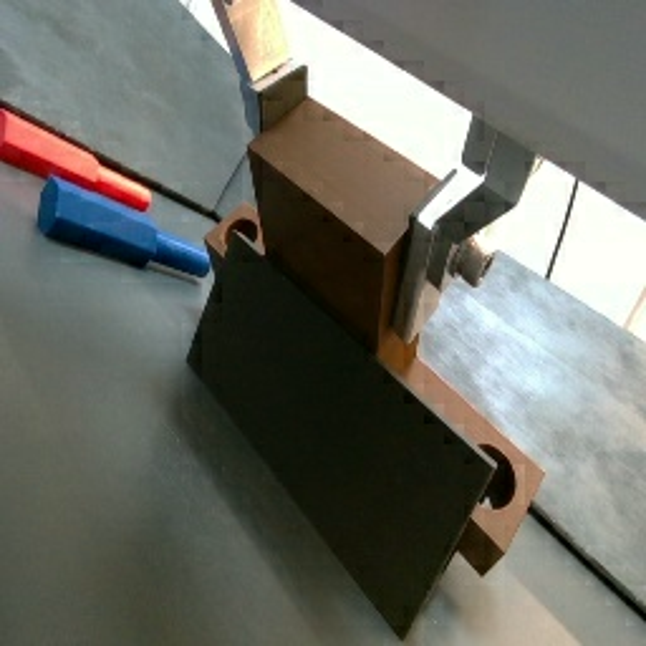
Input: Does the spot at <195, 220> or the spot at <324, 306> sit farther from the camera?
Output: Looks like the spot at <195, 220>.
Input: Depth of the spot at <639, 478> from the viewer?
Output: Approximately 0.309 metres.
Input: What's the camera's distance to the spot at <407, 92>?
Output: The depth is 0.921 metres.
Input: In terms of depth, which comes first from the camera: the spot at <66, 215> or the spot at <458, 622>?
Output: The spot at <458, 622> is nearer.
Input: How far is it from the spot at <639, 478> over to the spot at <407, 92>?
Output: Approximately 0.792 metres.
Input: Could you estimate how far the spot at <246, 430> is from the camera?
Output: Approximately 0.156 metres.
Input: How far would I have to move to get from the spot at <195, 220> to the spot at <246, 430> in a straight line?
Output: 0.326 metres or so.
